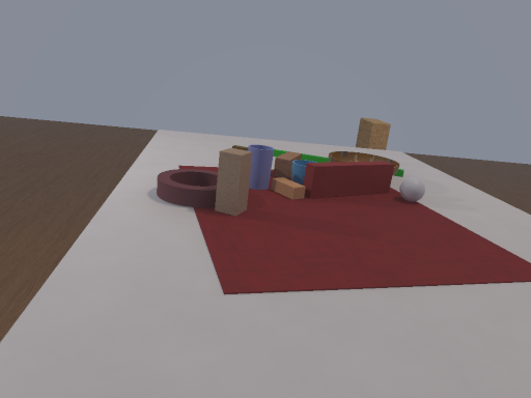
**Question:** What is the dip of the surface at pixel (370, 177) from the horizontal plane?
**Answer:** ~90 deg

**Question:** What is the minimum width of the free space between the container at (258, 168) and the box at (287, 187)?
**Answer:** ~0.6 centimeters

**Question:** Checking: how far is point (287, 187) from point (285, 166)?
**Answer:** ~11.2 centimeters

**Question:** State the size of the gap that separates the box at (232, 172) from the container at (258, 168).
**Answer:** ~9.9 centimeters

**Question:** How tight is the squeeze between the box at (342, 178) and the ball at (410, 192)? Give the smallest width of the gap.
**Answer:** ~2.5 centimeters

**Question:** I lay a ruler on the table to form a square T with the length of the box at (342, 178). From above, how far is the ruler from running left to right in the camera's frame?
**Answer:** ~57 deg

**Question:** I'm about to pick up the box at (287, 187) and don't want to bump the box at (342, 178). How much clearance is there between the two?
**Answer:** ~0.9 centimeters

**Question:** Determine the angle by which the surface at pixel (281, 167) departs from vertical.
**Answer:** ~0 deg

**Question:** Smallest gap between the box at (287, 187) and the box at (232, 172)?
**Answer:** ~9.6 centimeters

